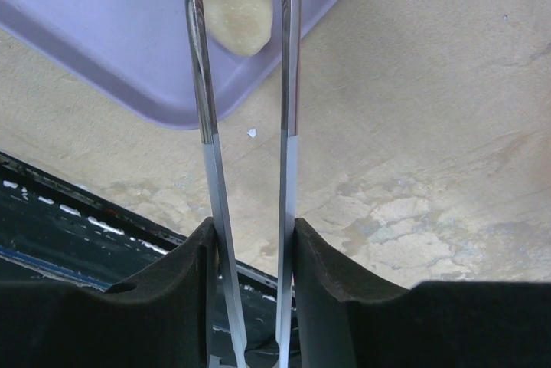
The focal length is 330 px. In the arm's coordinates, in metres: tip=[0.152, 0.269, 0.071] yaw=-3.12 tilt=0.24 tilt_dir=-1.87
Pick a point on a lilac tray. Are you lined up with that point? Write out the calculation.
Lilac tray: at (116, 40)
Spot straight below the gripper: (248, 149)
Offset right in the image: about -0.060 m
Offset up in the image: about 0.064 m
Image right, in the arm's axes = (cos(yaw), sin(yaw)) = (cos(-3.12), sin(-3.12)) = (-1.000, -0.022)
Image up, in the arm's axes = (-sin(yaw), cos(yaw)) = (0.022, -1.000)
Move = offset right * image right + offset up * image up = -0.060 * (-1.000, -0.022) + 0.064 * (0.022, -1.000) = (0.061, -0.063) m
Goal = tip + move = (0.152, 0.269) + (0.061, -0.063) = (0.213, 0.206) m
Distance to move = sqrt(0.061^2 + (-0.063)^2) = 0.088 m
Lined up (within 0.02 m)? 0.088 >= 0.02, so no
